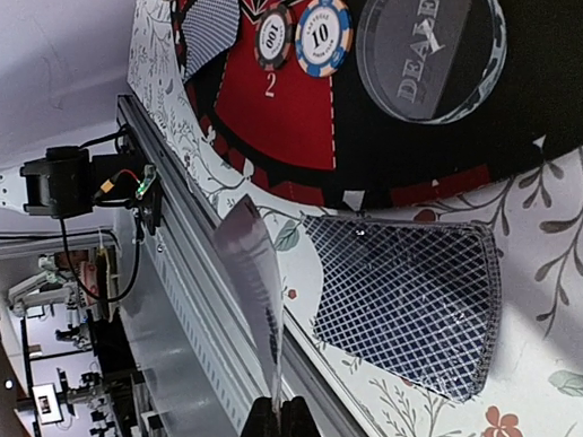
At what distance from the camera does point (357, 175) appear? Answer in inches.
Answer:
approx. 6.4 in
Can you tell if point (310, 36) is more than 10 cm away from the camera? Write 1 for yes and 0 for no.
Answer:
1
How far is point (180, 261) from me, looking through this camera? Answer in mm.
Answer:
approx. 391 mm
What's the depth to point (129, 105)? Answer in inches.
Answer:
approx. 21.6 in
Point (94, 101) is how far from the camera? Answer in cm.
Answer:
approx. 60.0 cm
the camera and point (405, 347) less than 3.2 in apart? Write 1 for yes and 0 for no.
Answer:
0
